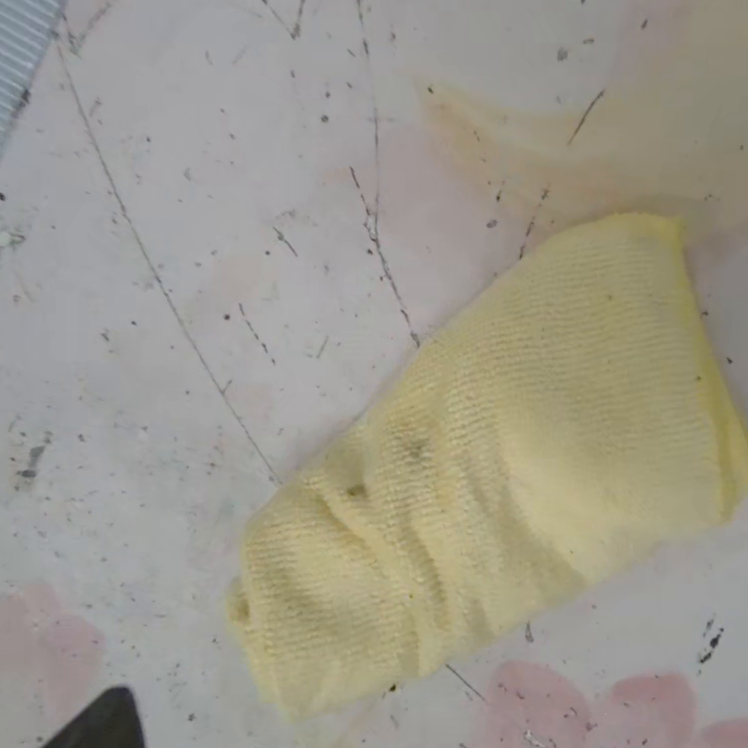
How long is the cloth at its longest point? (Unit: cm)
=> 14.8cm.
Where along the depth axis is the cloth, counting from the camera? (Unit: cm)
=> 18.9cm.
